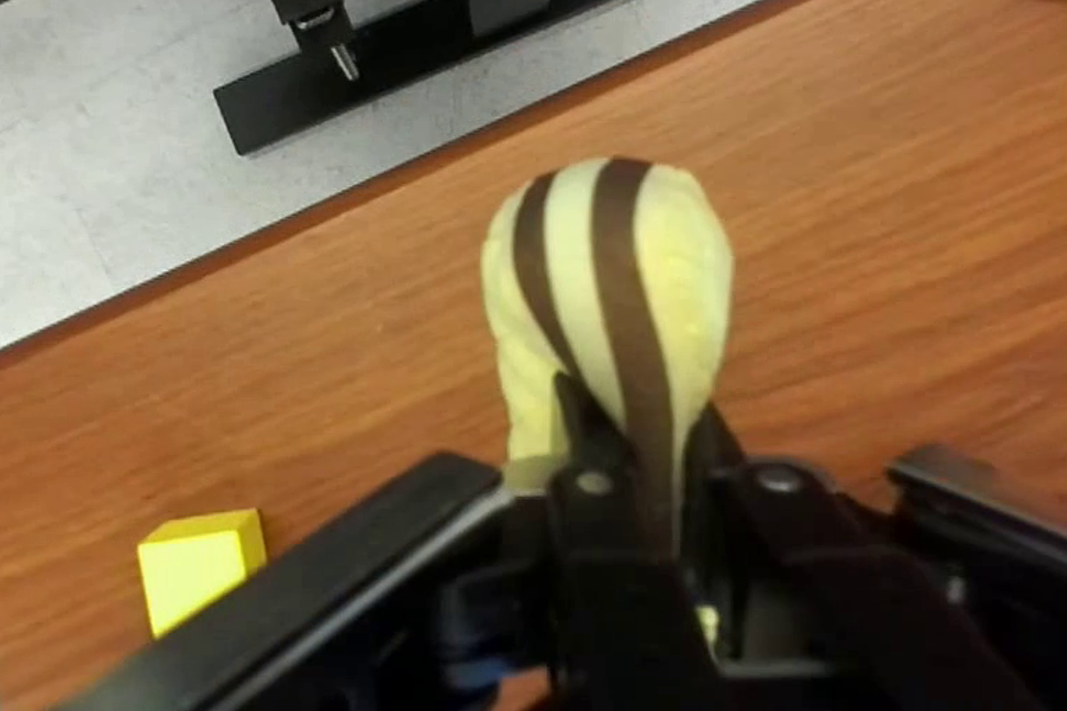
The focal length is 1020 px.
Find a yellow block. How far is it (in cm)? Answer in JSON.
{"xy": [201, 553], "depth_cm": 28.7}
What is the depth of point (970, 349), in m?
0.301
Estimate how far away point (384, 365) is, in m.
0.312
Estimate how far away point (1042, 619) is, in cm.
10.7
